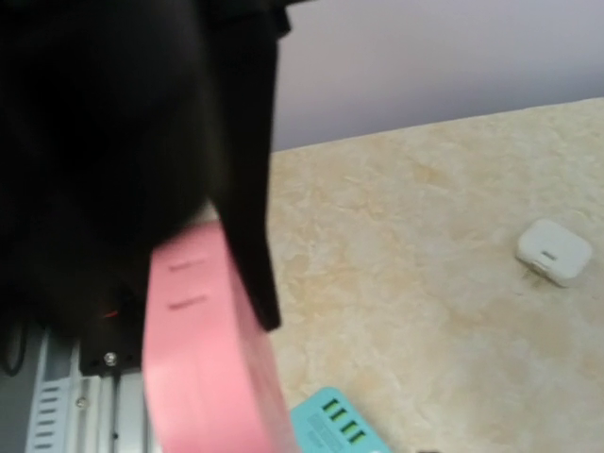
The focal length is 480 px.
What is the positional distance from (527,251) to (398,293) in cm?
13.1

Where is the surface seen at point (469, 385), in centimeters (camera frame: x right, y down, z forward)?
(13.9, 12.8, 36.7)

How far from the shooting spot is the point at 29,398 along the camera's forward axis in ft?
1.299

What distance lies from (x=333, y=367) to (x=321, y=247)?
0.132m

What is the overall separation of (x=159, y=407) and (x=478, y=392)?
0.351 metres

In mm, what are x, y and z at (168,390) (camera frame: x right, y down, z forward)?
(-20, 25, 71)

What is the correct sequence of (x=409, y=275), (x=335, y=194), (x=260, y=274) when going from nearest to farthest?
(x=260, y=274)
(x=409, y=275)
(x=335, y=194)

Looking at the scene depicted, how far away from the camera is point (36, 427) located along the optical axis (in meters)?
0.376

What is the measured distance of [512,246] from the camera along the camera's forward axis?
1.492ft

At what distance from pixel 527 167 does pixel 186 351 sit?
1.789ft

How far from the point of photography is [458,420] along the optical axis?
34.9cm

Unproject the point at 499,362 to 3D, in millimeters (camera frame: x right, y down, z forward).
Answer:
(169, 113, 376)

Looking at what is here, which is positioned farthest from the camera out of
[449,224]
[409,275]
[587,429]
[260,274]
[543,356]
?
[449,224]

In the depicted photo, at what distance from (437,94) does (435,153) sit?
0.122 m

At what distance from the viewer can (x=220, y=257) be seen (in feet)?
0.313

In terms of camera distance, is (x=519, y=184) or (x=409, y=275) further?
(x=519, y=184)

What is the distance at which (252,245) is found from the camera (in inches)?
4.53

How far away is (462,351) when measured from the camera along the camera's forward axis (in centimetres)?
38.8

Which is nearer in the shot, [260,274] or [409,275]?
[260,274]

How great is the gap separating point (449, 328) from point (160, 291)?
14.21 inches

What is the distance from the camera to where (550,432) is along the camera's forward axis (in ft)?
1.080

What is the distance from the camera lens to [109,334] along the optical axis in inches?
16.72

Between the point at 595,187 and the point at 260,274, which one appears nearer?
the point at 260,274
